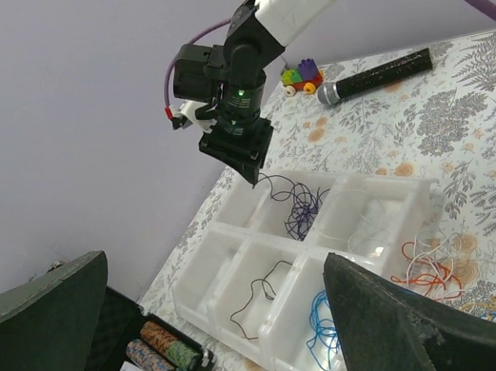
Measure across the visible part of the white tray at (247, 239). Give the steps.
Physical size ≈ 34.6 cm
Edges: (252, 360), (337, 175)
Size in the image = √((337 − 252)² + (360 − 175)²) = 204 px
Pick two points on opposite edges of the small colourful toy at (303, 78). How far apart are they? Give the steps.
Physical size ≈ 10.1 cm
Edges: (285, 91), (318, 69)
Size in the image = √((318 − 285)² + (91 − 69)²) = 40 px
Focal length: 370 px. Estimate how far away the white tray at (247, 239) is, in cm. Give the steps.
Depth = focal length × physical size ÷ size in the image = 370 × 34.6 ÷ 204 = 62.8 cm
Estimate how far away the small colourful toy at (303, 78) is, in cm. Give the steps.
Depth = focal length × physical size ÷ size in the image = 370 × 10.1 ÷ 40 = 93.4 cm
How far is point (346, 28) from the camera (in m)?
0.892
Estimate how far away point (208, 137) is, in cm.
57.2
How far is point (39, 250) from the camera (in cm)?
73.5
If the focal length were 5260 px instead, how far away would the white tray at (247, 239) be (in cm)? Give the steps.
Depth = focal length × physical size ÷ size in the image = 5260 × 34.6 ÷ 204 = 892.1 cm
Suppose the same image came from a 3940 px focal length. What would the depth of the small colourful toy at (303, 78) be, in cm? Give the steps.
Depth = focal length × physical size ÷ size in the image = 3940 × 10.1 ÷ 40 = 994.9 cm
